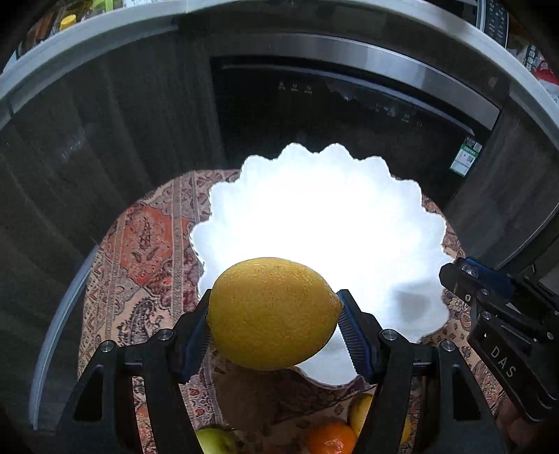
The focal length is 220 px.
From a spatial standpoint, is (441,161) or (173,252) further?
(441,161)

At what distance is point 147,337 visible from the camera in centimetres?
19.4

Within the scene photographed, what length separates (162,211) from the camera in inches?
11.79

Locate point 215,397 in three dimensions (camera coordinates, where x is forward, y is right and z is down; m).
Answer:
(0.166, -0.061, 0.162)

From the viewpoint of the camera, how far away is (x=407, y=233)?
0.24 metres

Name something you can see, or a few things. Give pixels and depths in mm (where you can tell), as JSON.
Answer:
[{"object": "kiwi", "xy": [245, 398], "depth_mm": 168}, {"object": "green fruit", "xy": [215, 441]}, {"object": "large yellow lemon", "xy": [274, 313], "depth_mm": 73}, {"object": "white scalloped bowl", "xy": [325, 224], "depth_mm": 276}]

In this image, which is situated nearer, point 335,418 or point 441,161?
point 335,418

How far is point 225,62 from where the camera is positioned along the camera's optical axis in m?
0.34

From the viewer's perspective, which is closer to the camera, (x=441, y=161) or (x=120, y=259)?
(x=120, y=259)

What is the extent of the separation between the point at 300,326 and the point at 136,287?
24.6 cm

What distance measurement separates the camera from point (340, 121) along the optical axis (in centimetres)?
36.7

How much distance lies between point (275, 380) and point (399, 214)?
0.821 ft

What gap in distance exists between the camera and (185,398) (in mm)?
161

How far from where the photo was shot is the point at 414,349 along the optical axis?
6.1 cm

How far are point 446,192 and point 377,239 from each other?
0.28 m

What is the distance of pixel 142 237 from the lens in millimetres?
272

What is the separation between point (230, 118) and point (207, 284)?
17.29 inches

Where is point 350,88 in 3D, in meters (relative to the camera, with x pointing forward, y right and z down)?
(0.301, 0.132, -0.267)
